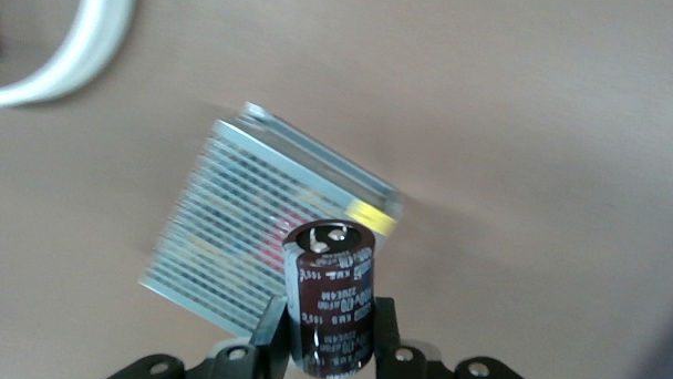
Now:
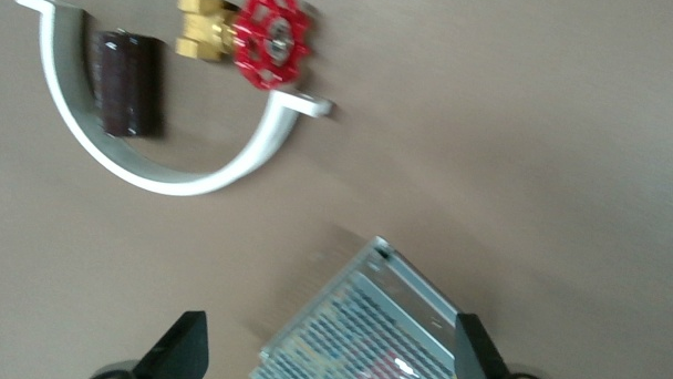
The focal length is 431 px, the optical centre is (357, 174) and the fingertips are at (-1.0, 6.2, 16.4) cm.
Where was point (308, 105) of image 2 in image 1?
out of view
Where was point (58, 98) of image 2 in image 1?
out of view
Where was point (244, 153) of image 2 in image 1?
[74, 34]
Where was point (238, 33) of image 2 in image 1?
out of view
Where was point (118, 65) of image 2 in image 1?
out of view
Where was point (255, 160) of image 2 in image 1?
[90, 38]
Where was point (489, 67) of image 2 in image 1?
out of view
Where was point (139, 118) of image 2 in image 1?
out of view
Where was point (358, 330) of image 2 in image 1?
[243, 192]
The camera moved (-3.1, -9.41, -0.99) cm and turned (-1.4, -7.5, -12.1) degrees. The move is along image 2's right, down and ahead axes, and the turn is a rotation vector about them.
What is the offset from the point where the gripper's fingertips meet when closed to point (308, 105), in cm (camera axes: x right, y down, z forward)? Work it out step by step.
Match in image 1: out of view, so can't triangulate
Estimated depth ≈ 22.8 cm
Right of the camera = (x - centre x) × depth / focal length = (308 - 357) × 22.8 / 431 = -2.6 cm
Down from the camera = (y - centre y) × depth / focal length = (105 - 174) × 22.8 / 431 = -3.7 cm
Offset = (right, down, depth) - fingertips = (-2.6, -3.7, 22.8) - (-1.0, 6.2, 16.4) = (-1.6, -9.9, 6.4) cm
If I closed now, would that point be between the fingertips? no
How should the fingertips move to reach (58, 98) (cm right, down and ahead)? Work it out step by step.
Match in image 1: out of view, so can't triangulate
Estimated depth ≈ 26.6 cm
Right of the camera ≈ -18.8 cm
Down from the camera ≈ -4.8 cm
Offset = (right, down, depth) - fingertips = (-18.8, -4.8, 26.6) - (-1.0, 6.2, 16.4) = (-17.8, -11.0, 10.2) cm
If I closed now, would that point be between the fingertips? no
